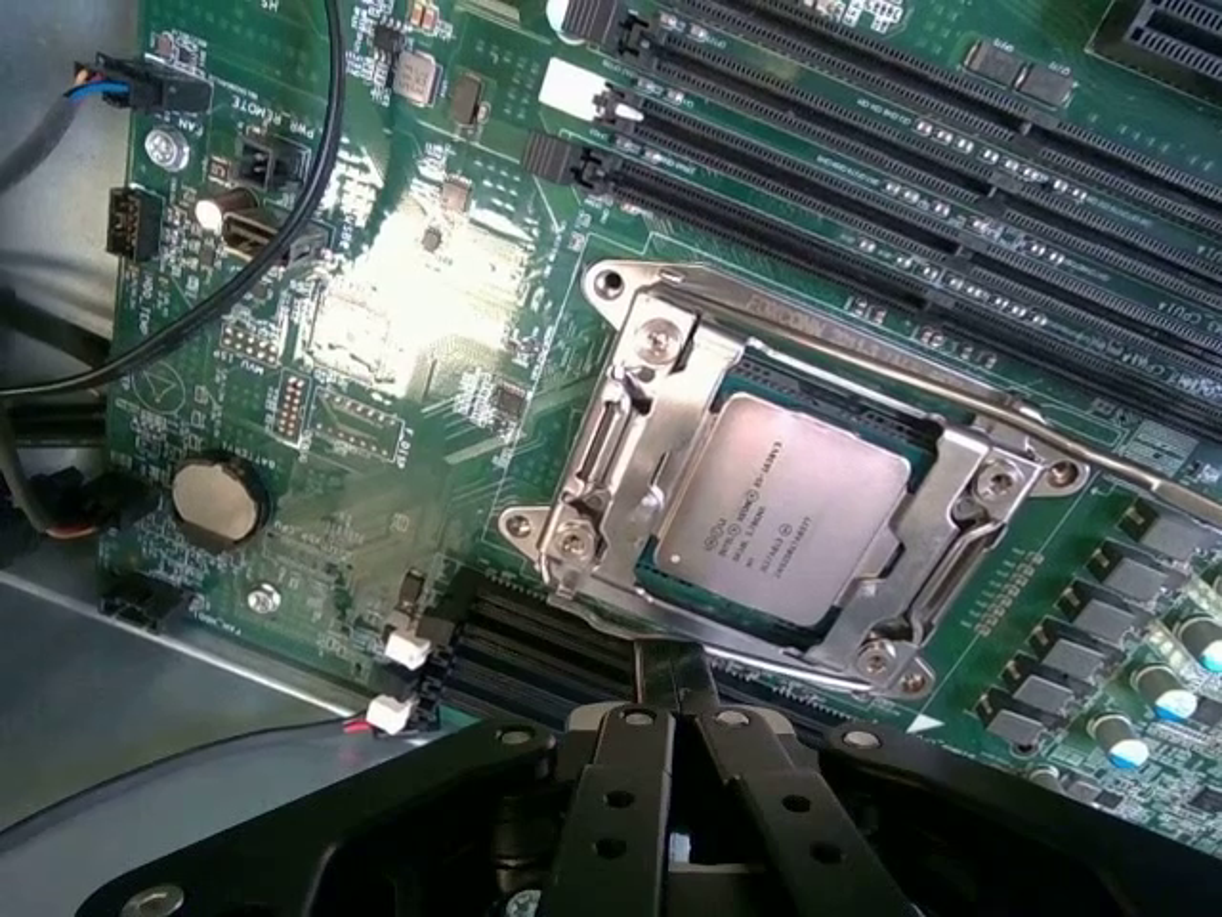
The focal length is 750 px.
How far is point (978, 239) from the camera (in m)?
0.12
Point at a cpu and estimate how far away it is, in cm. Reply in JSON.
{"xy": [779, 518], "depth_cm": 14.6}
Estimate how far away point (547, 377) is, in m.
0.15
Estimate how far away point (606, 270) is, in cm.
13.9
